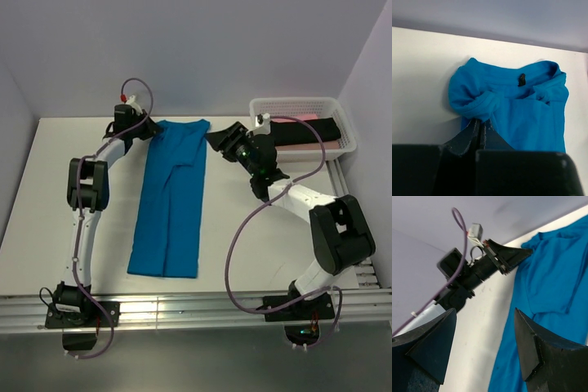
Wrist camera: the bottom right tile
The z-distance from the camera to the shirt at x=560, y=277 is 33.5 centimeters.
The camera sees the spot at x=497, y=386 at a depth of 38.8 centimeters.
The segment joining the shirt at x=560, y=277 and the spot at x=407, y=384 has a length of 33.2 centimeters.
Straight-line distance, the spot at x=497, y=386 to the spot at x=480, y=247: 35.8 centimeters.
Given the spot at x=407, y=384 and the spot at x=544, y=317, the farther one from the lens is the spot at x=544, y=317.
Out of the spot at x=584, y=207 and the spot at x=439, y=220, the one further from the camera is the spot at x=439, y=220.
